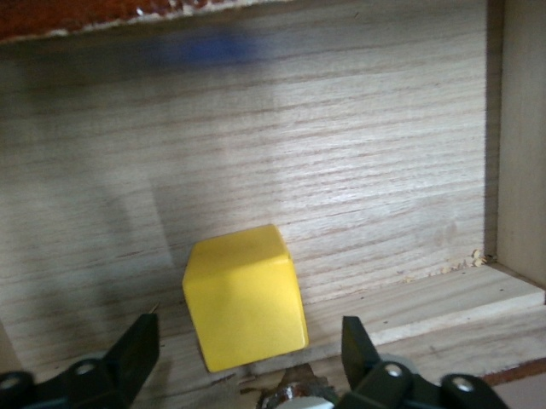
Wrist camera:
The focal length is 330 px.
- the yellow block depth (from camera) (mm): 142
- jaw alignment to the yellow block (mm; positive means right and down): [-4, -29]
